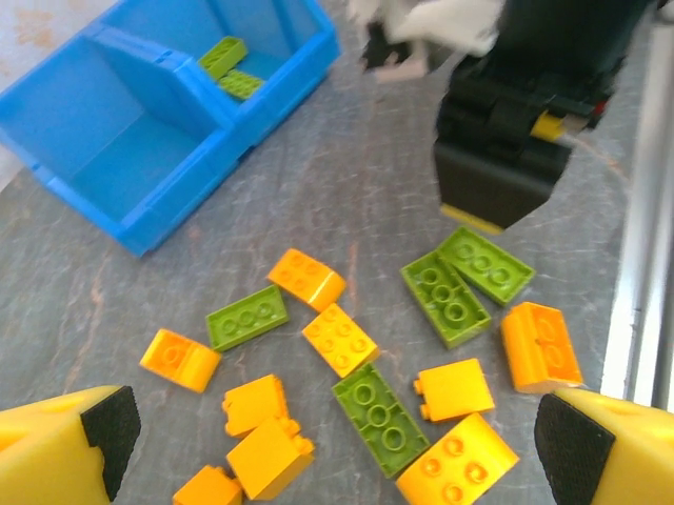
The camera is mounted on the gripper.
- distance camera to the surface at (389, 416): 25.5 centimeters
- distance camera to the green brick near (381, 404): 26.9 centimeters
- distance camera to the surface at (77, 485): 7.3 centimeters
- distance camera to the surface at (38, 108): 45.8 centimeters
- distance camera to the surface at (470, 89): 18.1 centimeters
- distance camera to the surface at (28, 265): 45.7 centimeters
